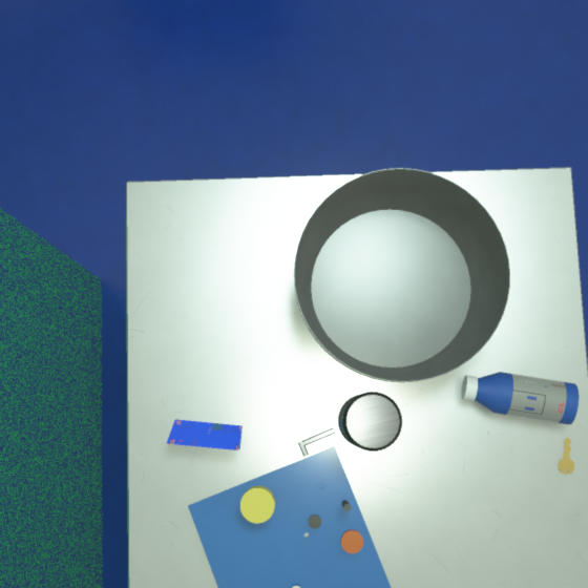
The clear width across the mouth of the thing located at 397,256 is 244 mm.
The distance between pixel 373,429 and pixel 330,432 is 123 mm.
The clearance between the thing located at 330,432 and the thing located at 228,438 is 70 mm.
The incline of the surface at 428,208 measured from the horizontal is 69 deg.
